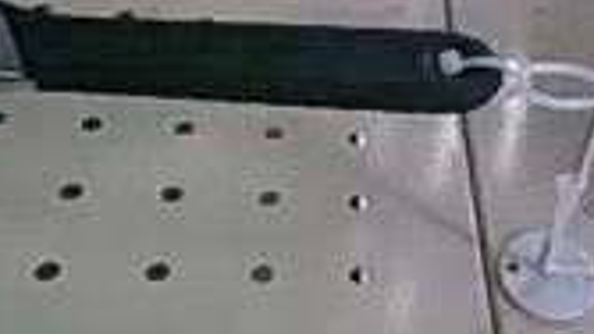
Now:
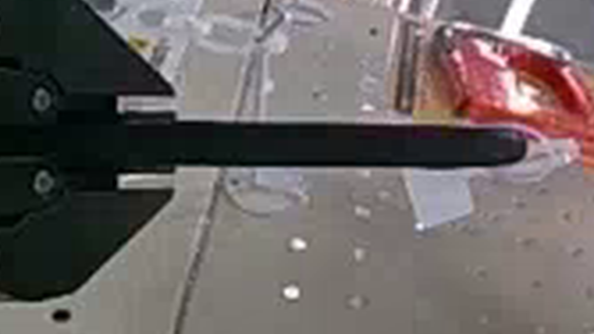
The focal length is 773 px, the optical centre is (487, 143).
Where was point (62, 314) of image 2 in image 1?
hidden
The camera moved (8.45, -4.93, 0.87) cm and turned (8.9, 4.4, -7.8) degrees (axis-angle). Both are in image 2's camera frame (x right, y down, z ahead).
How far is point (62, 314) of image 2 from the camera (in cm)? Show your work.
Same point in image 1: hidden, so can't triangulate
Depth by eye ≈ 28.4 cm
